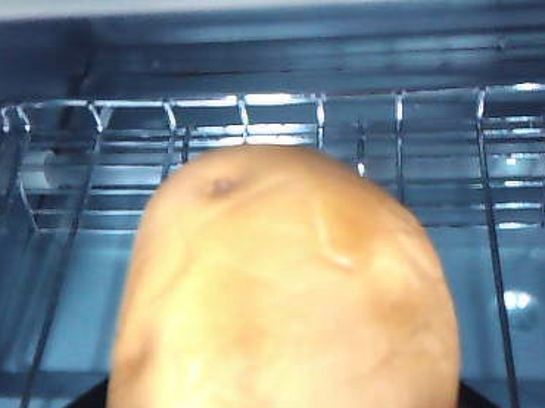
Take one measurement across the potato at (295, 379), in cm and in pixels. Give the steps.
Real span ≈ 5.2 cm
Opposite edges: (111, 379), (458, 379)
Apparent span = 458 - 111 = 347 px
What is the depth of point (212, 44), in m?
0.283
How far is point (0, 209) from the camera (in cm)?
23.4
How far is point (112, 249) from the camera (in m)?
0.252
